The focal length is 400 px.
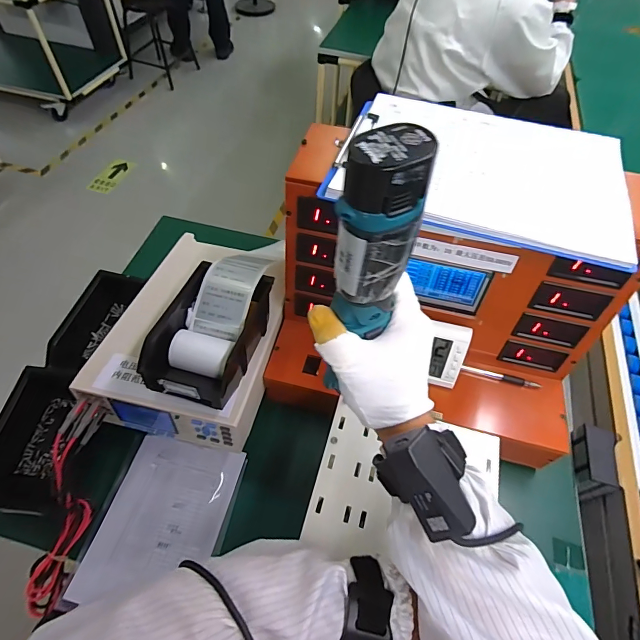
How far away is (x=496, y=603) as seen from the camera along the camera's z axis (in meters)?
0.255

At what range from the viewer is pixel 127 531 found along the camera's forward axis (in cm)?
51.1

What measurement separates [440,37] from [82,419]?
1068 mm

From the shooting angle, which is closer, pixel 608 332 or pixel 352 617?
pixel 352 617

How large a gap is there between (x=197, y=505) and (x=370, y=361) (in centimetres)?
38.8

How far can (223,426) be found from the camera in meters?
0.477

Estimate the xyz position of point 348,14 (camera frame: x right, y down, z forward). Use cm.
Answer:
(12.3, -130.5, 168.0)

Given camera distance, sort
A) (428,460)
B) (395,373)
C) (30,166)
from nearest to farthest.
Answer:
(428,460)
(395,373)
(30,166)

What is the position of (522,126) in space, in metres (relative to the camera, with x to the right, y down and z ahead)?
(0.255, -0.244, 0.500)

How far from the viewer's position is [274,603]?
0.292 metres

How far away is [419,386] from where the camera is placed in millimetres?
310

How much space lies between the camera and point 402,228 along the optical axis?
207 millimetres

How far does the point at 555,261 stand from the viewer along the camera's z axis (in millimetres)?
437

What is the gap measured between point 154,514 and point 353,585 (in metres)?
0.325

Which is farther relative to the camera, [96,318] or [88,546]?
[96,318]

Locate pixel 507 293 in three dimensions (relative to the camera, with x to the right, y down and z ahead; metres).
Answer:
(0.225, -0.032, 0.481)

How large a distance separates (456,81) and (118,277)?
925mm

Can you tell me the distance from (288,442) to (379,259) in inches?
16.09

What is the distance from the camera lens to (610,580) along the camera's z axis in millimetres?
517

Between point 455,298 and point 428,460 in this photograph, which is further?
point 455,298

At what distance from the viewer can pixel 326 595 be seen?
0.301 meters

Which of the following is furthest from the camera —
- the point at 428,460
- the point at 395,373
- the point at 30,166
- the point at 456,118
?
the point at 30,166

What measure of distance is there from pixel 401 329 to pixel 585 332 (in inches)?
13.21
